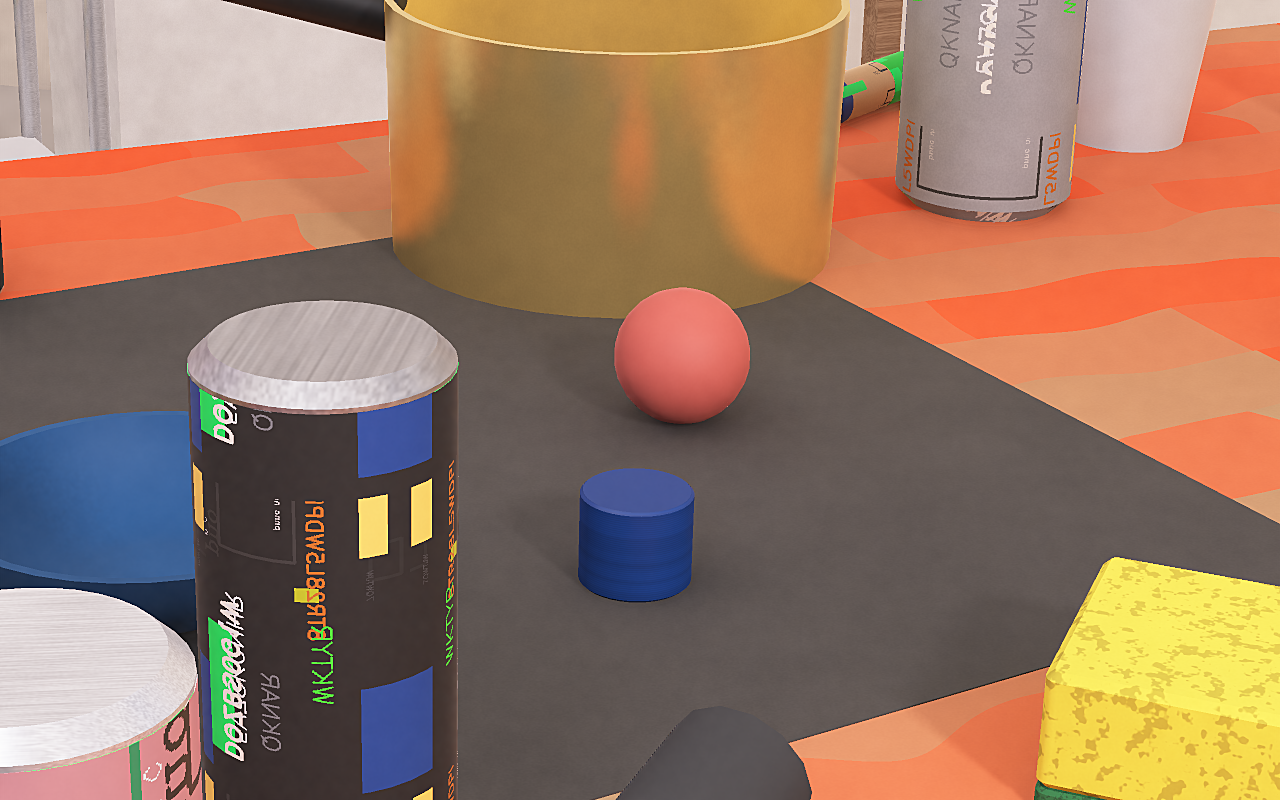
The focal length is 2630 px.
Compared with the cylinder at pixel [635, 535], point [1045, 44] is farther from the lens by 0.299 m.
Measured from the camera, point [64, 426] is 0.739 m away.
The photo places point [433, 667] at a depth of 0.528 m.
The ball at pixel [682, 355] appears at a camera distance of 0.806 m.
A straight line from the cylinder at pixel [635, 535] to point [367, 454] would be 0.213 m long.
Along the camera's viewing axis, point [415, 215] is 0.945 m out.
